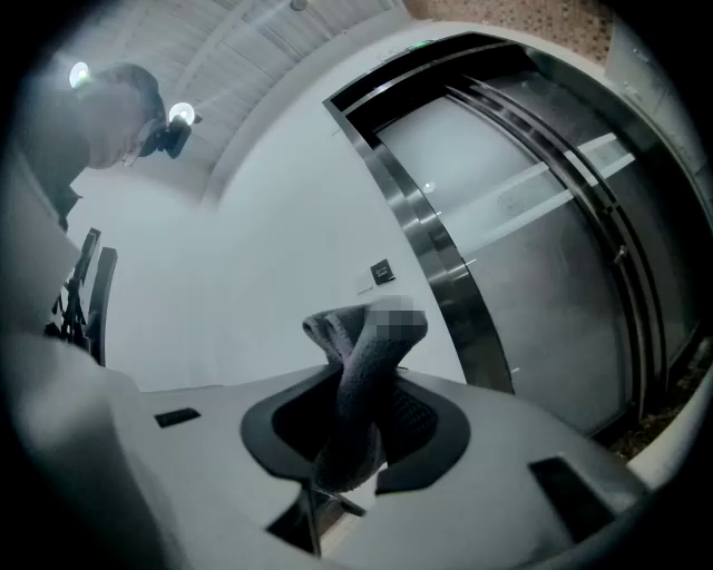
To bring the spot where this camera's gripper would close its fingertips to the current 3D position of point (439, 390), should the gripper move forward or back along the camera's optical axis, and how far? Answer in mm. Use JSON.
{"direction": "back", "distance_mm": 42}

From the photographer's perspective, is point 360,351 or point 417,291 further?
point 417,291

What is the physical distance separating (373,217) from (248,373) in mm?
1494

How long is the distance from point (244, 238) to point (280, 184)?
0.651 meters

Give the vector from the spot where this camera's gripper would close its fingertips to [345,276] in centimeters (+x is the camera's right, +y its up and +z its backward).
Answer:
(-4.5, 6.8, -67.3)

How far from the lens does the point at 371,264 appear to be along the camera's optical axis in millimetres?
718

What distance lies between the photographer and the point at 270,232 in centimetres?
120.8

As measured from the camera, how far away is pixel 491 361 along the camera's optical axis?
1.507 feet

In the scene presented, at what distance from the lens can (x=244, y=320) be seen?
4.070ft

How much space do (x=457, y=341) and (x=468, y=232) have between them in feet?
1.654

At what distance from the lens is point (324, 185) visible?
0.966 m

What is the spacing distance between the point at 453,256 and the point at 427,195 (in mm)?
371

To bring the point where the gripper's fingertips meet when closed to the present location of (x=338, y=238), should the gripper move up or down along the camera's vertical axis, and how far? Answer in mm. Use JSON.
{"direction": "up", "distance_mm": 264}

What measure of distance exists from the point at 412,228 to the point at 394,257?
13.4 cm

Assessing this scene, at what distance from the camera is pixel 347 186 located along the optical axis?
0.867 metres

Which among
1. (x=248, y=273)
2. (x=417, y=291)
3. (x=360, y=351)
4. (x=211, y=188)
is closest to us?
(x=360, y=351)

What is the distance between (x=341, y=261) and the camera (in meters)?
0.808

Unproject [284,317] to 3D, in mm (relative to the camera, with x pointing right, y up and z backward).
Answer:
(-445, -234, -968)

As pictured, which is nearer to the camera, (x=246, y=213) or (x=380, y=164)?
(x=380, y=164)

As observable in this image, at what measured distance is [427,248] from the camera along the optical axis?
569 mm

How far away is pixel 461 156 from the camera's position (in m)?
0.717

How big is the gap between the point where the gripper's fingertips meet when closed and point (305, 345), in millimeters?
847

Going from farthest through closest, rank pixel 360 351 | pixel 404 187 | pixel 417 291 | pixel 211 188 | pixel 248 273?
1. pixel 211 188
2. pixel 248 273
3. pixel 404 187
4. pixel 417 291
5. pixel 360 351

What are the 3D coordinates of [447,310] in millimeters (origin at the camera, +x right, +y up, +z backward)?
(300, -101, -514)

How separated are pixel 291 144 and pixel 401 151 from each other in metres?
1.204

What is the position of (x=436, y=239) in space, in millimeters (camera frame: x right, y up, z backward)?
(378, 192, -747)

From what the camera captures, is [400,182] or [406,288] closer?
[406,288]
